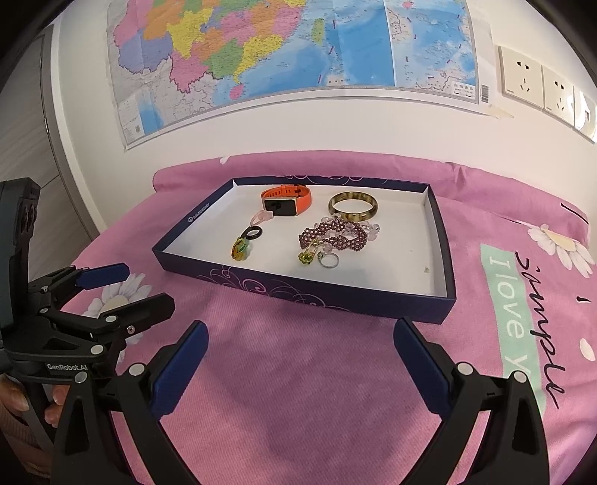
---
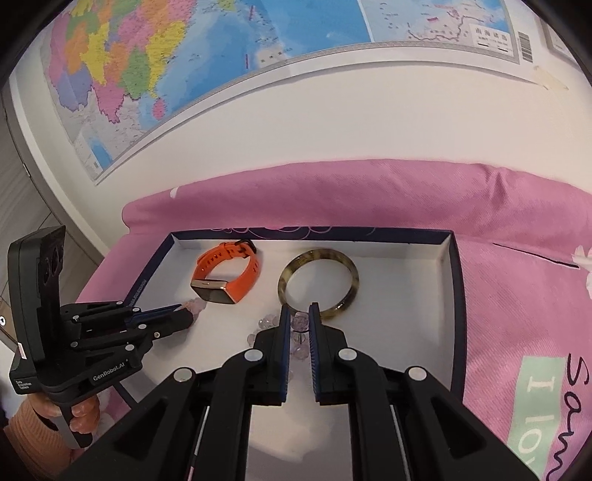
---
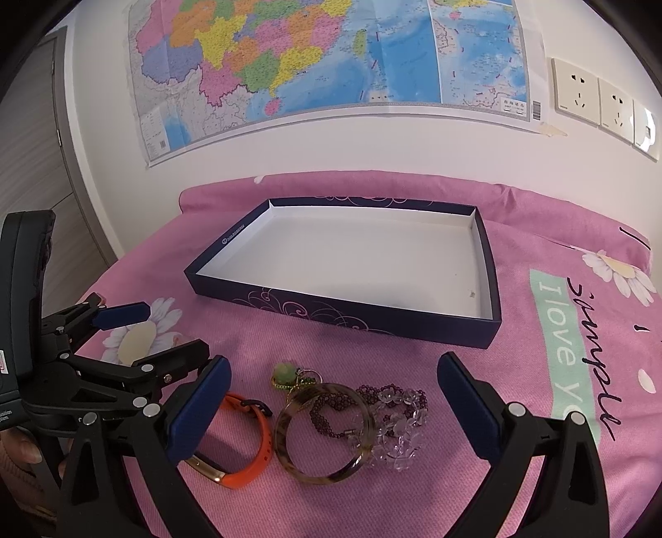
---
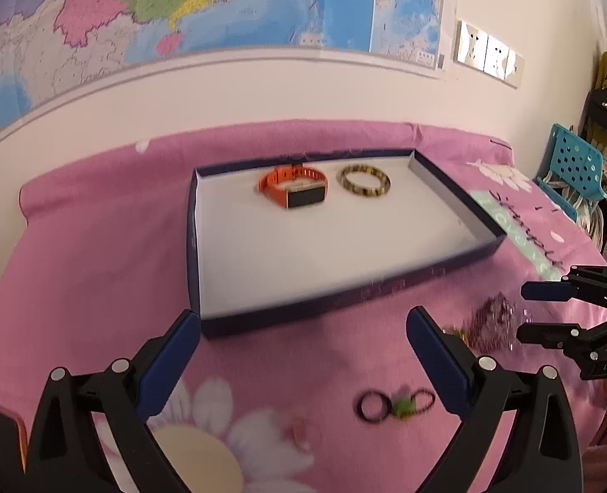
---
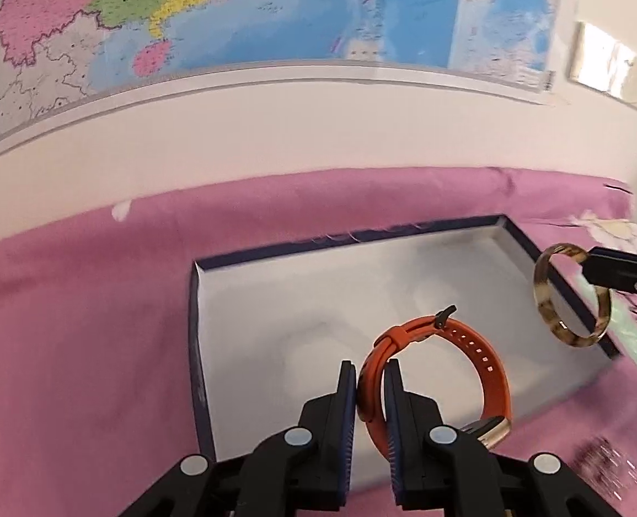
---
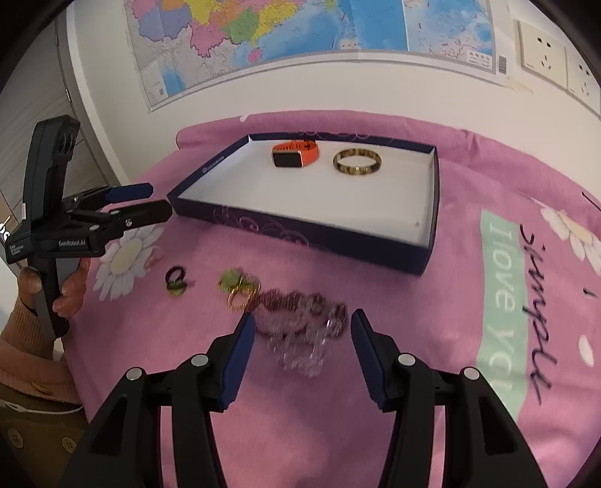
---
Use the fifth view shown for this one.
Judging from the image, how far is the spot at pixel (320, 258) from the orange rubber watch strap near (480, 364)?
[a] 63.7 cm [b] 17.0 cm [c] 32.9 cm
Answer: b
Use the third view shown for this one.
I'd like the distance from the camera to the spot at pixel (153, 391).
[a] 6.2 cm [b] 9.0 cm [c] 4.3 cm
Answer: b
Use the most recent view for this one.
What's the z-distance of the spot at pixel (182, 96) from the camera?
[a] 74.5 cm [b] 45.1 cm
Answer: b
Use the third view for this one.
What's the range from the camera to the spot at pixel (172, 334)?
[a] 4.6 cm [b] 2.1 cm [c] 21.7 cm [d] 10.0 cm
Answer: c
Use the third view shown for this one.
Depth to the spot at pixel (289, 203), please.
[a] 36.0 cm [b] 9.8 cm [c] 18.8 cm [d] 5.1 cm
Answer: a
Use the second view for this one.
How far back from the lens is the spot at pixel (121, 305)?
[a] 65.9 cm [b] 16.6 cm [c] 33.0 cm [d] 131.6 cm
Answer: b
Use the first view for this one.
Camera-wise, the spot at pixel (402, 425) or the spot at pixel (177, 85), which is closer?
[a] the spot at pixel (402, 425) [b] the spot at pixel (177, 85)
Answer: a
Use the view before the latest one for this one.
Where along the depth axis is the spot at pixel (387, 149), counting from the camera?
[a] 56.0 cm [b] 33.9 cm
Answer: b
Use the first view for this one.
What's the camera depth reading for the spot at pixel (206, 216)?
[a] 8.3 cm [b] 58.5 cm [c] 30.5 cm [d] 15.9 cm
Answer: c
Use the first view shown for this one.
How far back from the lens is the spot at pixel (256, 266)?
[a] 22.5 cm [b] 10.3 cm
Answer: a
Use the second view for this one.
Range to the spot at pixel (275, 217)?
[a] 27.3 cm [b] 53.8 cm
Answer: a
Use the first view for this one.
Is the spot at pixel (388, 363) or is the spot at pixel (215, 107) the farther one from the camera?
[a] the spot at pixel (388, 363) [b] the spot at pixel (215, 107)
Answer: b
